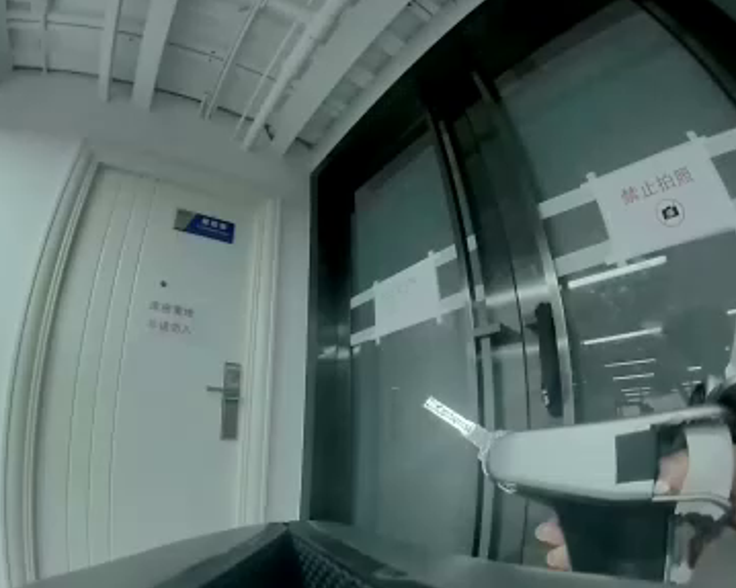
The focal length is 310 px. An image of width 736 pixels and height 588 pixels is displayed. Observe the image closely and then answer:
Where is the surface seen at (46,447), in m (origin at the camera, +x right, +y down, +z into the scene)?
(-1.126, 0.489, 0.621)

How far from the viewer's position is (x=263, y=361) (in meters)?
1.30

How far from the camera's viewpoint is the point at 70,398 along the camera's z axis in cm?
75.2

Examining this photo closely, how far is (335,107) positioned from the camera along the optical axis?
5.949ft

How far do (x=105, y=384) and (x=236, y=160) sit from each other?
133.5 cm

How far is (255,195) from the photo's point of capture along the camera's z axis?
1.61 m

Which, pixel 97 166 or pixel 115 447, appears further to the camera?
pixel 97 166

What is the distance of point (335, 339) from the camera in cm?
151.4

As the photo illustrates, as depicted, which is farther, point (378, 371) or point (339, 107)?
point (339, 107)

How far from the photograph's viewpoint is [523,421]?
0.76 m

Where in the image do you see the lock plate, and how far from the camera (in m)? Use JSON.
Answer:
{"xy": [228, 398], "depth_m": 1.171}

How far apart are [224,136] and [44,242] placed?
112.4 cm

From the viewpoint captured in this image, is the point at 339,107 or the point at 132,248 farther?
the point at 339,107

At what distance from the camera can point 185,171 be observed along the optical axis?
1.38 meters

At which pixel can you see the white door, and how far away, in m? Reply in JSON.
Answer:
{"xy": [150, 402], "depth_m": 0.953}

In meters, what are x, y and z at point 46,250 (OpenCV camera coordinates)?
(-1.206, -0.258, 0.824)

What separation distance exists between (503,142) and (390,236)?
1.941ft

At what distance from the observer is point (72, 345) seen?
825mm

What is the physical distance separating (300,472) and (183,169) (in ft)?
5.27
